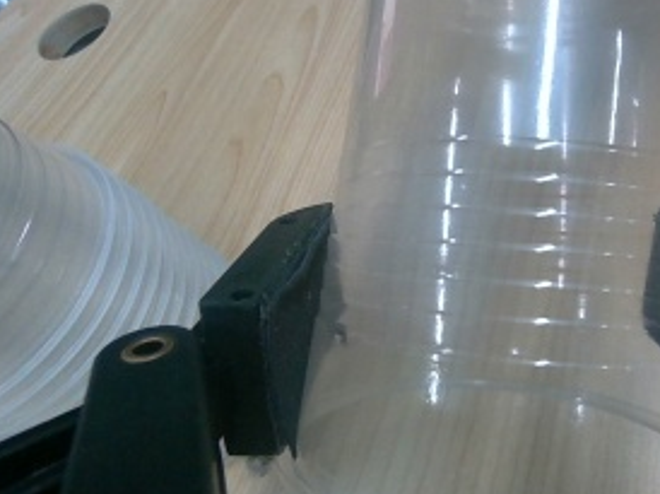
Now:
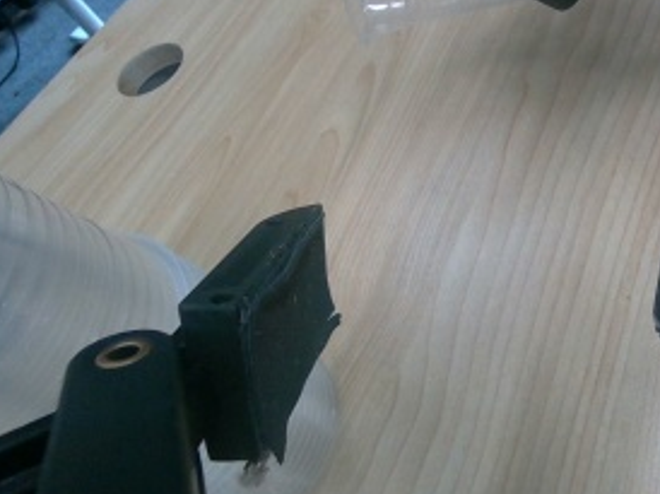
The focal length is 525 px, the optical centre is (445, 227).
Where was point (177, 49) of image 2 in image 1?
[102, 9]
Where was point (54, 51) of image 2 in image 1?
out of view
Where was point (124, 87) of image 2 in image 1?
[46, 53]
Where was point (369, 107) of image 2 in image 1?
[313, 49]
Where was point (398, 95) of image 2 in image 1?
[342, 34]
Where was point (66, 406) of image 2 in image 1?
on the gripper
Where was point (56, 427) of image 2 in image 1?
on the gripper
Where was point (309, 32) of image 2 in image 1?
out of view
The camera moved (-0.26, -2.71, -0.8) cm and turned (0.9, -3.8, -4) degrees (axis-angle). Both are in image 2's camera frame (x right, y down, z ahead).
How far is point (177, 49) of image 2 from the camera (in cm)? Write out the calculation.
Same point in image 1: (102, 9)
Lens distortion: small
With the camera's turn undone = (102, 9) rotated by (-0.9, 3.8, 4) degrees = (166, 6)
Shift in y = 6 - 49 = -43 px
Pixels from centre = 6 - 227 = -221 px
Depth = (focal length * move down - pixels from centre * move ahead) / shift = (525 * (-2.71) - (-221) * (-0.8)) / (-43) = (-1422.75 - 176.8) / (-43) = -1599.55 / (-43) = 37.2 cm
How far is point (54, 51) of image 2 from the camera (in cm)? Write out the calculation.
Same point in image 1: out of view, so can't triangulate
Depth by eye ≈ 157.7 cm
